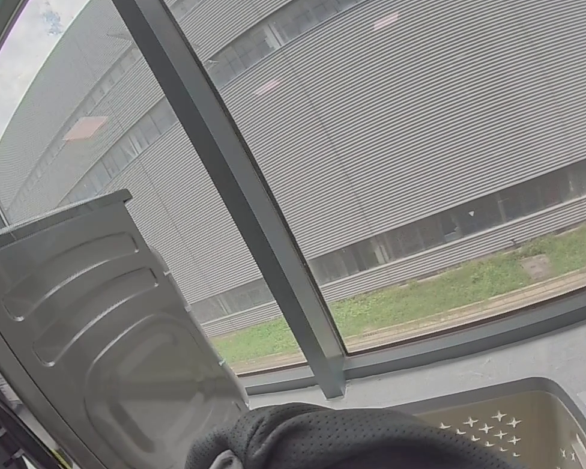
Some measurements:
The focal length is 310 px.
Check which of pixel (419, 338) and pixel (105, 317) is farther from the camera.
pixel (419, 338)

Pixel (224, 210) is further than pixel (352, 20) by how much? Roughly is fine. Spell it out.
ten inches

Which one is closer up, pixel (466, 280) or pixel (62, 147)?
pixel (466, 280)

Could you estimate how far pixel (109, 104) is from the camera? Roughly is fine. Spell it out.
thirty-nine inches

